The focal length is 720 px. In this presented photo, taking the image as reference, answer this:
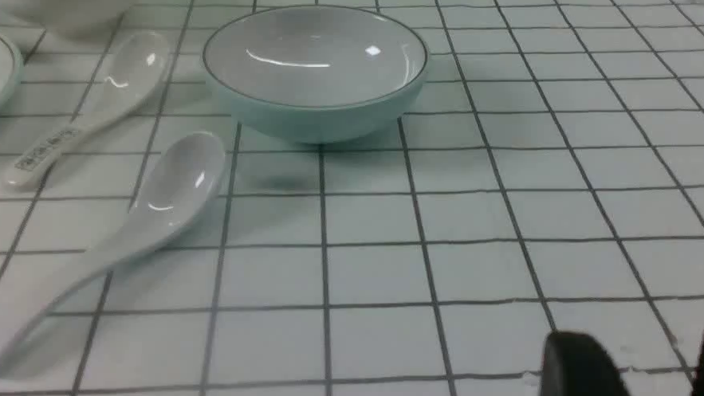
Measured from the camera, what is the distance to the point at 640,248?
1.124 ft

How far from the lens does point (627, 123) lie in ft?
1.411

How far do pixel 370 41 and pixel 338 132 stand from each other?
10.6cm

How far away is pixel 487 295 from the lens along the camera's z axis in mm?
319

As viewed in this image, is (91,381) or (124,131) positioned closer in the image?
(91,381)

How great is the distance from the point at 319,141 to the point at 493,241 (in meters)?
0.106

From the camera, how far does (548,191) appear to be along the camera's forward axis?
0.378 metres

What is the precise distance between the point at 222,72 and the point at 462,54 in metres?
0.175

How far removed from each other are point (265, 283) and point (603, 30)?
347mm

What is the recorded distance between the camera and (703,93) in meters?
0.458

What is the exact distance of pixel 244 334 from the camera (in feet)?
0.993

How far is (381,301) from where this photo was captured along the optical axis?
316 millimetres

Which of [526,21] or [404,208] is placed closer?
[404,208]

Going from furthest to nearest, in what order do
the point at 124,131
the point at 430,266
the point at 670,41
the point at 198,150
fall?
the point at 670,41 > the point at 124,131 > the point at 198,150 > the point at 430,266

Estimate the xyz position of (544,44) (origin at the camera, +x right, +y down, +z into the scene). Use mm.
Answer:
(138, -111, 515)

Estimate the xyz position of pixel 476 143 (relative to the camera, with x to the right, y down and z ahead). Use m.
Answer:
(0.072, -0.031, 0.414)

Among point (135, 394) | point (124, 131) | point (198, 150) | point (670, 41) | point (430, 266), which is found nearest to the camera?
point (135, 394)

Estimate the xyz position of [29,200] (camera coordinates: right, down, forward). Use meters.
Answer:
(-0.162, 0.001, 0.374)

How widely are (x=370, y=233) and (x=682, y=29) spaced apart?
335 mm

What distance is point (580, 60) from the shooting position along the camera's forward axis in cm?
49.5

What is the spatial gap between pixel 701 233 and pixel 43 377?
303 mm

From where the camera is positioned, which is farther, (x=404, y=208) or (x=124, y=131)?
(x=124, y=131)

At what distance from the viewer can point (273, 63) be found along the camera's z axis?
470mm
